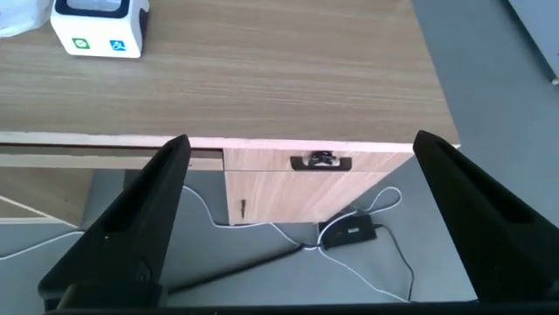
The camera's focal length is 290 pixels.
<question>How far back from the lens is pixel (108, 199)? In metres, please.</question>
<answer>0.99 m</answer>
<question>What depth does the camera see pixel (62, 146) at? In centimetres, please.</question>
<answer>42 cm</answer>
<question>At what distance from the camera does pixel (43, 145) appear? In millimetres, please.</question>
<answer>410 mm</answer>
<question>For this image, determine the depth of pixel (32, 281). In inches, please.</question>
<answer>34 in</answer>
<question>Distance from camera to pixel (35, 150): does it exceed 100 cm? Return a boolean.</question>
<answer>False</answer>
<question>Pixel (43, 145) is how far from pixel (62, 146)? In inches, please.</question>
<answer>1 in</answer>
